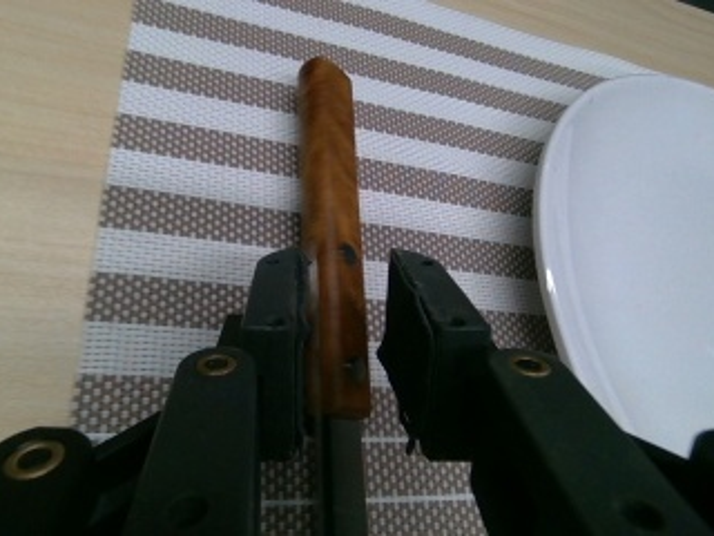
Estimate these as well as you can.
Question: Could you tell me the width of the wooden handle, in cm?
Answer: 1.2 centimeters

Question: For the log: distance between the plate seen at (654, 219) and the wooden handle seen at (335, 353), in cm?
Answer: 14.4 centimeters

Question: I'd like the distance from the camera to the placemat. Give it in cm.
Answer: 17.6 centimeters

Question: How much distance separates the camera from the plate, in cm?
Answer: 16.8 centimeters

